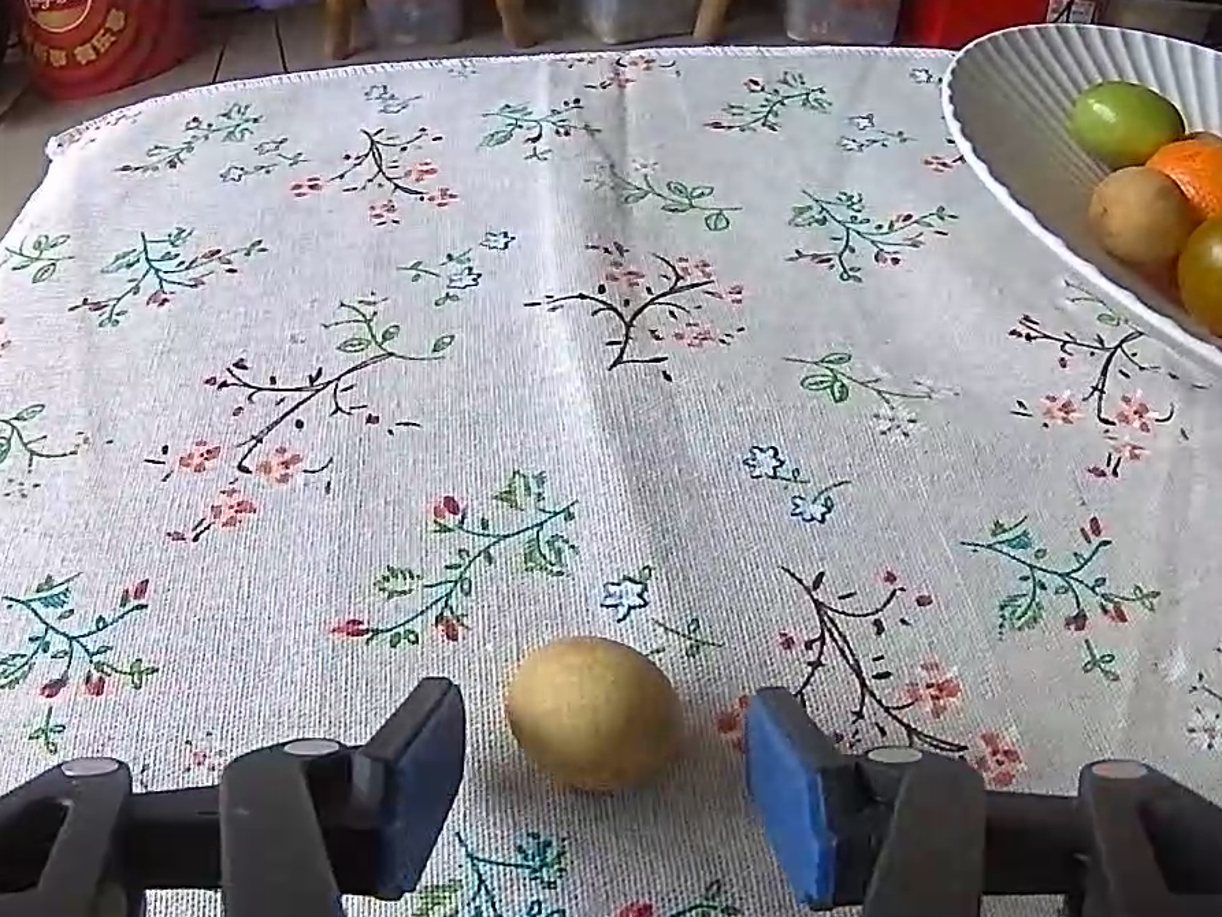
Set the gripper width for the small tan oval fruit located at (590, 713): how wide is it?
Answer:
0.028 metres
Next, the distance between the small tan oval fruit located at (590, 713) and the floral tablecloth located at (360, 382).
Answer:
0.112 metres
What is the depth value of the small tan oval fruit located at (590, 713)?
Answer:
0.150 metres
